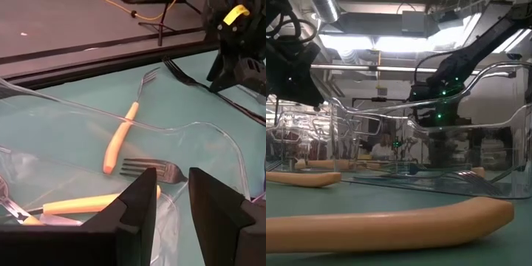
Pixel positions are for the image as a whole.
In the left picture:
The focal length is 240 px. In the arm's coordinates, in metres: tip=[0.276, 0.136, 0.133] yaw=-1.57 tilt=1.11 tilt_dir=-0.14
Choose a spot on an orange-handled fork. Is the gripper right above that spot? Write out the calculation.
Orange-handled fork: at (88, 202)
Spot straight below the gripper: (118, 261)
Gap right in the image: about -0.035 m
Gap up in the image: about 0.042 m
Image right, in the arm's axes = (cos(yaw), sin(yaw)) = (cos(-1.57), sin(-1.57)) = (0.001, -1.000)
Image up, in the arm's axes = (-sin(yaw), cos(yaw)) = (1.000, 0.001)
Move = gap right * image right + gap up * image up = -0.035 * (0.001, -1.000) + 0.042 * (1.000, 0.001) = (0.042, 0.035) m
Goal = tip + move = (0.276, 0.136) + (0.042, 0.035) = (0.318, 0.171) m
Length of the move = sqrt(0.042^2 + 0.035^2) = 0.055 m
Lined up (within 0.02 m)? 0.055 >= 0.02, so no
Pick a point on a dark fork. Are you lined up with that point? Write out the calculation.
Dark fork: at (255, 116)
Spot straight below the gripper: (118, 261)
Gap right in the image: about 0.205 m
Gap up in the image: about 0.227 m
Image right, in the arm's axes = (cos(yaw), sin(yaw)) = (cos(-1.57), sin(-1.57)) = (0.001, -1.000)
Image up, in the arm's axes = (-sin(yaw), cos(yaw)) = (1.000, 0.001)
Move = gap right * image right + gap up * image up = 0.205 * (0.001, -1.000) + 0.227 * (1.000, 0.001) = (0.227, -0.205) m
Goal = tip + move = (0.276, 0.136) + (0.227, -0.205) = (0.503, -0.069) m
Length of the move = sqrt(0.227^2 + (-0.205)^2) = 0.306 m
Lined up (within 0.02 m)? 0.306 >= 0.02, so no
